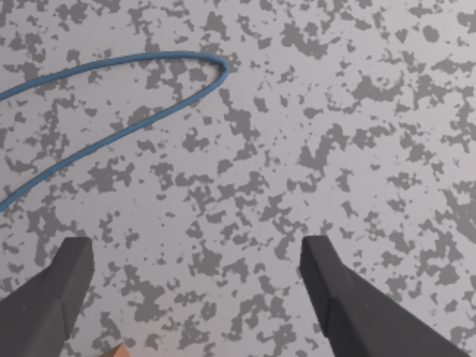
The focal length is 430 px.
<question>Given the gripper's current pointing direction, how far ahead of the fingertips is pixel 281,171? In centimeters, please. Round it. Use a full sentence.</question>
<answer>For the fingertips to be even with pixel 281,171, the arm must advance 15 cm.</answer>
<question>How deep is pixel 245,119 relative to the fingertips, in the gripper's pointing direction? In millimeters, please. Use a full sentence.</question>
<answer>Measured along the approach axis, the fingertips are short of pixel 245,119 by 165 mm.</answer>
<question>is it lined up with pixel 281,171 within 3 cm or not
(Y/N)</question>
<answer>N</answer>
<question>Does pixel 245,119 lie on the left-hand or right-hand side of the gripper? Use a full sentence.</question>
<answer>Pixel 245,119 is positioned to the gripper's right.</answer>
